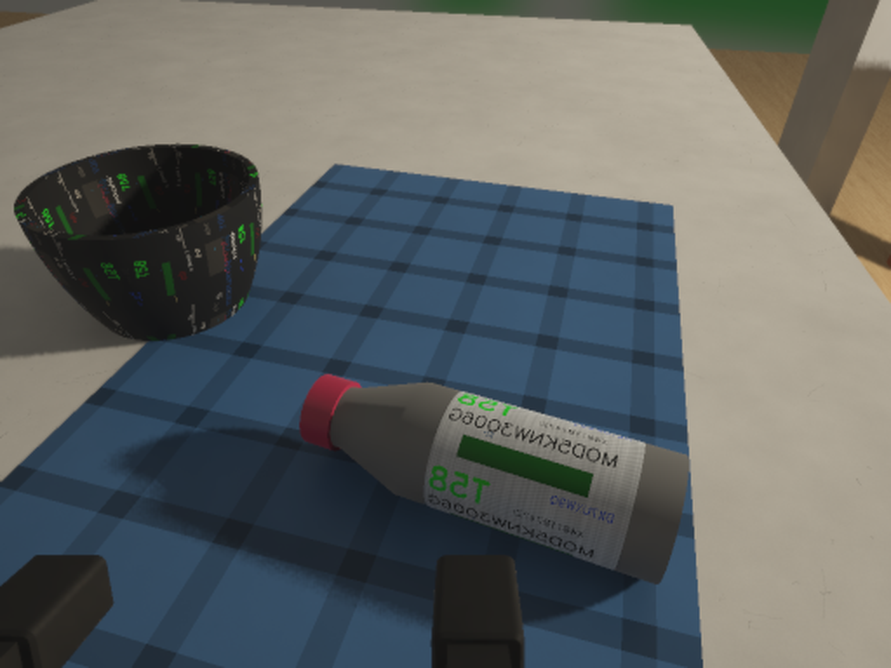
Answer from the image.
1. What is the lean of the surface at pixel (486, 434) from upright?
approx. 73 degrees
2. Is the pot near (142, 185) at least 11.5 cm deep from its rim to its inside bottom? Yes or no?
no
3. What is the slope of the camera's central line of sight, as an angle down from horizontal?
approx. 38 degrees
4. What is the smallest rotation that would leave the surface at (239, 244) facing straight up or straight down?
approx. 81 degrees
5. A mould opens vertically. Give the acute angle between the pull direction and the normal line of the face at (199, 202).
approx. 77 degrees
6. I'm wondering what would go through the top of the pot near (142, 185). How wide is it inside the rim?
approx. 10.9 cm
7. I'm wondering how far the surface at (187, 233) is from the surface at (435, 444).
approx. 16.2 cm
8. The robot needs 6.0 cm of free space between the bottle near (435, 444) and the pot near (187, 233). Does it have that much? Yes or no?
yes
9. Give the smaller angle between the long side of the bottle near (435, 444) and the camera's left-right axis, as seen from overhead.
approx. 22 degrees
